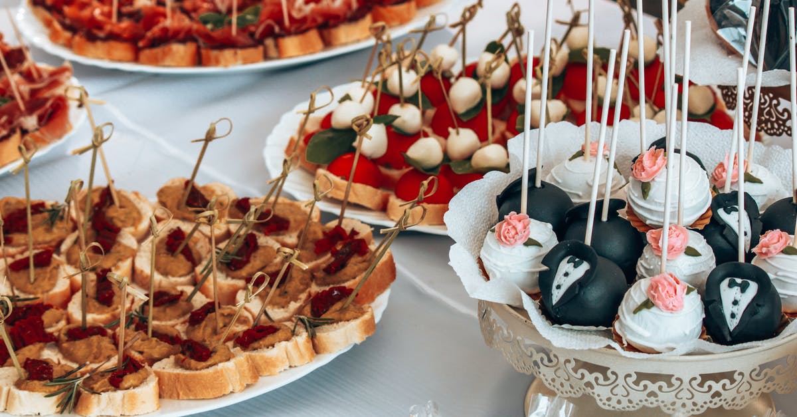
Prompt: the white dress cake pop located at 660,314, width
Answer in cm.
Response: 4.2

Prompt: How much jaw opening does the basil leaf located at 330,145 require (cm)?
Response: 2.2

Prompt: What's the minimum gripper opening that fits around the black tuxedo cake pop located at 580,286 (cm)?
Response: 4.4

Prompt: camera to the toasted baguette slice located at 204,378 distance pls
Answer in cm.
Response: 69.7

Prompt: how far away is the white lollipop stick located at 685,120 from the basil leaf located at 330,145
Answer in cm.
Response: 37.9

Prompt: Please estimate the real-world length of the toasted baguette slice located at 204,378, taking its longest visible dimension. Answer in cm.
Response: 5.4

